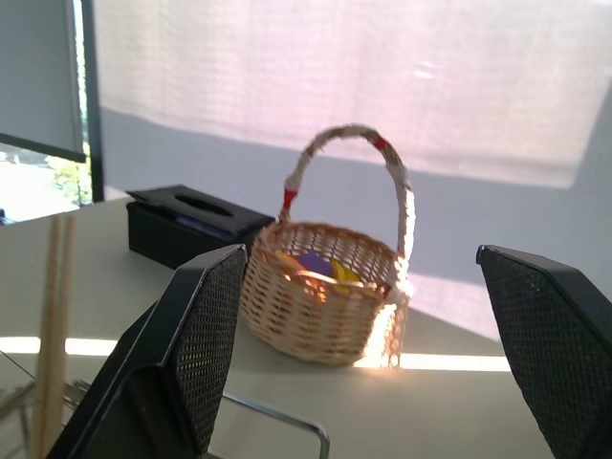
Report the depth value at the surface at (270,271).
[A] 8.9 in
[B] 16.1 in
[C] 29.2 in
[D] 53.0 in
[B] 16.1 in
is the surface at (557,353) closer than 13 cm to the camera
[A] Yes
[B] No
[A] Yes
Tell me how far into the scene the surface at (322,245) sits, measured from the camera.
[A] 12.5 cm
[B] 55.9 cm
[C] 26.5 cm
[B] 55.9 cm
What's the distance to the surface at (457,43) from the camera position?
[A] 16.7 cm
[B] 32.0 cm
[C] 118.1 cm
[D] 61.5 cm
[D] 61.5 cm
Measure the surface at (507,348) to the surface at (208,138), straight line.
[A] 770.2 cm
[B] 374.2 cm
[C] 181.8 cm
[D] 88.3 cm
[D] 88.3 cm
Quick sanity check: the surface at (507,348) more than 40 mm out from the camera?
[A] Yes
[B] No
[A] Yes
